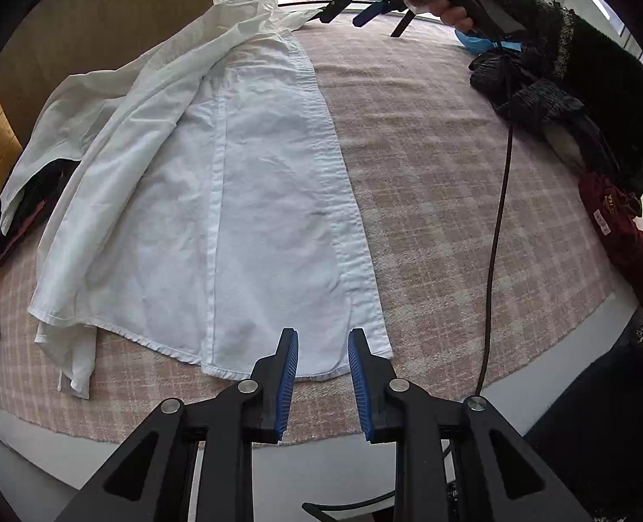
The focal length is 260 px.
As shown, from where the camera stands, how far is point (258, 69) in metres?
0.260

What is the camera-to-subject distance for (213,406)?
0.065 m

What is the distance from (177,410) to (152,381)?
11.8cm

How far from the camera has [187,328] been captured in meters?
0.156

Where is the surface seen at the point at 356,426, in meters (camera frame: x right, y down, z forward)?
(0.022, 0.104, 0.139)

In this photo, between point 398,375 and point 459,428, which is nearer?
point 459,428

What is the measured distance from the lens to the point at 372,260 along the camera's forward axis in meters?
0.176

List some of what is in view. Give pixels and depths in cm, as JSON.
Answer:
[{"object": "pink plaid tabletop", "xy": [432, 185], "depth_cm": 20.1}]

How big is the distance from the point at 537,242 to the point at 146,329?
0.348 m

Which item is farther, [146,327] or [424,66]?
[424,66]

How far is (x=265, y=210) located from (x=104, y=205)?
15.1 cm

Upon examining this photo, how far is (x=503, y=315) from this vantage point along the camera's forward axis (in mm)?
165

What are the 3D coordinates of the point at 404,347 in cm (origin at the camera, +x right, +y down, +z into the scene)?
(5.4, 5.6, 15.7)

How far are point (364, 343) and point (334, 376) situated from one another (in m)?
0.062

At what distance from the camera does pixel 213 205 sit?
0.186 metres

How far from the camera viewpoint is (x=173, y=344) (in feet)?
0.497

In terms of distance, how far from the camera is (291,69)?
259mm

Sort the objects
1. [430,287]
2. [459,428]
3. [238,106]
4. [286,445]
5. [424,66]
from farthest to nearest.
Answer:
[424,66], [238,106], [430,287], [286,445], [459,428]
